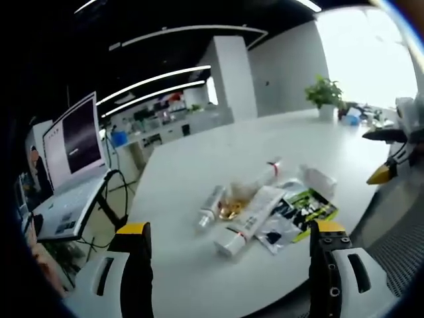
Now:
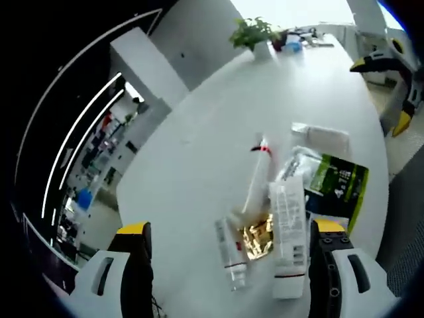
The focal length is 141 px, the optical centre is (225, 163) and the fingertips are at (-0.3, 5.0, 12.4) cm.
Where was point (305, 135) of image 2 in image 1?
[306, 171]
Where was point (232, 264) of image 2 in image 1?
[207, 208]
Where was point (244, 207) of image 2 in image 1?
[240, 186]
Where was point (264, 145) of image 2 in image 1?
[276, 163]
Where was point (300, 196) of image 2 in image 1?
[276, 197]
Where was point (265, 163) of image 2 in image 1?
[270, 175]
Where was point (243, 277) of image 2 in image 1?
[206, 221]
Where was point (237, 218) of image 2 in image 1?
[231, 191]
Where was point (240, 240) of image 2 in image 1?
[222, 203]
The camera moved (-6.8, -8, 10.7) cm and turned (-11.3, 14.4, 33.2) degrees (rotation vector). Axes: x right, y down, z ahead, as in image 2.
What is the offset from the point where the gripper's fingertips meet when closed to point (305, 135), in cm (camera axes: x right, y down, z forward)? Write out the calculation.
Same point in image 1: (306, 171)
Lens distortion: large, but it mostly cancels out here
Corrected for the turn = (306, 171) rotated by (11.3, -14.4, -33.2) degrees = (252, 112)
Parallax in x = 252 − 305 = -53 px
Pixels from centre = 252 − 225 = 27 px
Depth = (focal length × move right − pixels from centre × move ahead) / parallax = (141 × (-6.8) − 27 × 10.7) / (-53) = (-958.8 − 288.9) / (-53) = -1247.7 / (-53) = 23.5 cm
Right of the camera ≈ 15.4 cm
Down from the camera ≈ -5.3 cm
Offset = (right, down, depth) − fingertips = (15.4, -5.3, 23.5) − (-0.3, 5.0, 12.4) = (15.7, -10.3, 11.1) cm
Between the fingers? no
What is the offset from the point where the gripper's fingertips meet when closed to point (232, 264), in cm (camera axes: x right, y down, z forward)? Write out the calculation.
Same point in image 1: (207, 208)
Lens distortion: too large to triangulate
Estimated depth ≈ 16.3 cm
Right of the camera ≈ 1.0 cm
Down from the camera ≈ 14.3 cm
Offset = (right, down, depth) − fingertips = (1.0, 14.3, 16.3) − (-0.3, 5.0, 12.4) = (1.3, 9.3, 3.9) cm
Between the fingers? no
